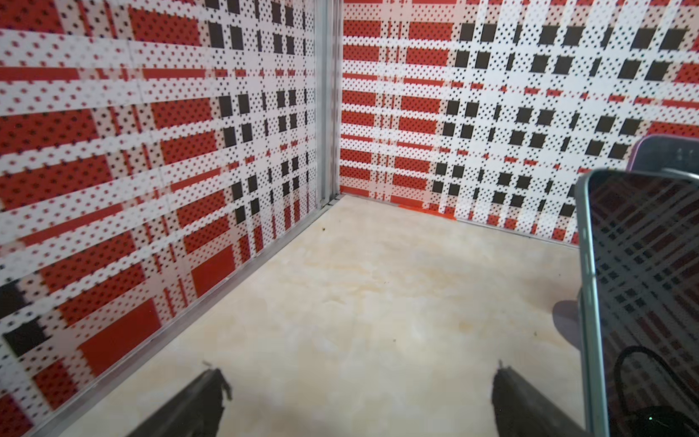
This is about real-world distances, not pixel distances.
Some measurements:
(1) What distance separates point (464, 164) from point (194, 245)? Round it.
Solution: 45 cm
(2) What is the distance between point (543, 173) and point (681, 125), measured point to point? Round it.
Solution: 17 cm
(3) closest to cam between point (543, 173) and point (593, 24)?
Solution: point (593, 24)
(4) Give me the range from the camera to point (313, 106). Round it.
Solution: 53 cm
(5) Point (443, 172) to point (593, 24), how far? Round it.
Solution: 27 cm
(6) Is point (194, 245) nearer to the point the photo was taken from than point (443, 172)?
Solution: yep
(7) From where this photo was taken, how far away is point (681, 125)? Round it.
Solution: 38 cm
